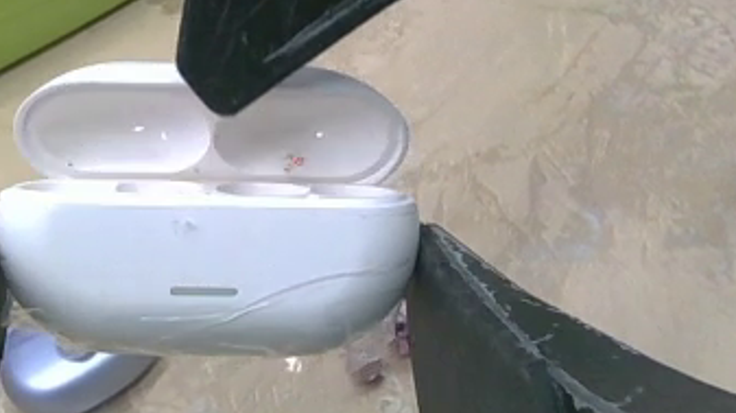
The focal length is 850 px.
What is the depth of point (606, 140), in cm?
39.4
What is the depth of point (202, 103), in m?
0.137
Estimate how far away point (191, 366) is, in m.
0.336
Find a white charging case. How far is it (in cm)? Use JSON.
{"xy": [184, 226], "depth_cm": 12.6}
